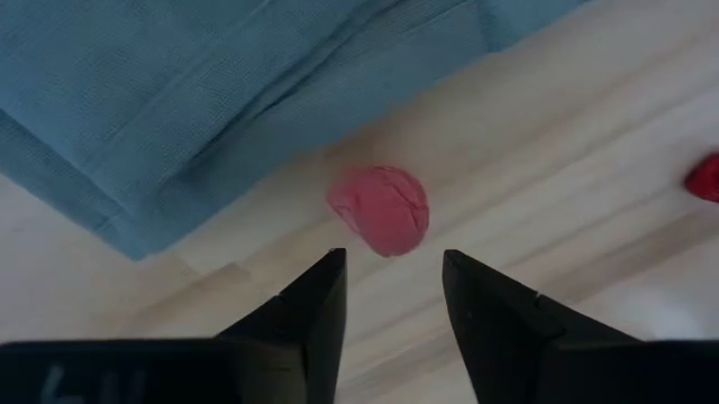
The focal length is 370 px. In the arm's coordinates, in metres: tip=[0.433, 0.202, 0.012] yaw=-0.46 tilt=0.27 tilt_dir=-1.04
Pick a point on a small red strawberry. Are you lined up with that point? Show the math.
Small red strawberry: pixel (380, 210)
Spot straight below the gripper: (376, 230)
Error right in the image ≈ -0.006 m
Error up in the image ≈ 0.021 m
Image right, in the arm's axes = (cos(yaw), sin(yaw)) = (cos(-0.46), sin(-0.46)) = (0.896, -0.444)
Image up, in the arm's axes = (-sin(yaw), cos(yaw)) = (0.444, 0.896)
Move = error right * image right + error up * image up = -0.006 * (0.896, -0.444) + 0.021 * (0.444, 0.896) = (0.004, 0.021) m
Target = tip + move = (0.433, 0.202) + (0.004, 0.021) = (0.437, 0.223) m
Length of the move = sqrt(0.004^2 + 0.021^2) = 0.021 m
Lined up (within 0.02 m)? 0.021 >= 0.02, so no
